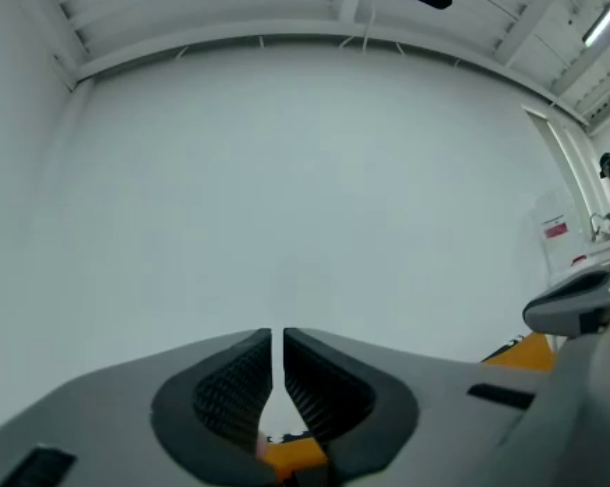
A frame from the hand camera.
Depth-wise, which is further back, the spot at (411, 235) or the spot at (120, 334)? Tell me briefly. Probably the spot at (411, 235).
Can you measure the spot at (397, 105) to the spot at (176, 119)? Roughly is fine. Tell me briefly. About 1198 mm.
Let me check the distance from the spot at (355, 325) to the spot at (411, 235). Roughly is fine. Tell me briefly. Estimated: 426 mm.
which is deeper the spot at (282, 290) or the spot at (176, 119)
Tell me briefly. The spot at (176, 119) sits farther back.
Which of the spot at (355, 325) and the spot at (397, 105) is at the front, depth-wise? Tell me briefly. The spot at (355, 325) is closer to the camera.
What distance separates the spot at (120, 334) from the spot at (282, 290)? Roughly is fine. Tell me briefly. About 617 mm.
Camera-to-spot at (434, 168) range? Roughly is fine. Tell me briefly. Its depth is about 950 mm.
